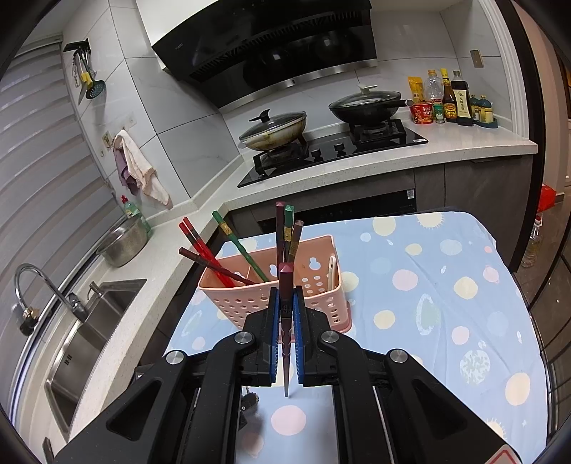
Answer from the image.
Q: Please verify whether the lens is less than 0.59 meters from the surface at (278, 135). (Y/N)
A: N
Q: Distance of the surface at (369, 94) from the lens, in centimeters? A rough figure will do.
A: 70 centimeters
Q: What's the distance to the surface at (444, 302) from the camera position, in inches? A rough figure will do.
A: 11 inches
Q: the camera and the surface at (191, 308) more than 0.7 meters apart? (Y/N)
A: N
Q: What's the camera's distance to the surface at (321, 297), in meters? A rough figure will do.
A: 0.26 meters
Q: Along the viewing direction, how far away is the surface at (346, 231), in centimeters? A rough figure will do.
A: 48 centimeters
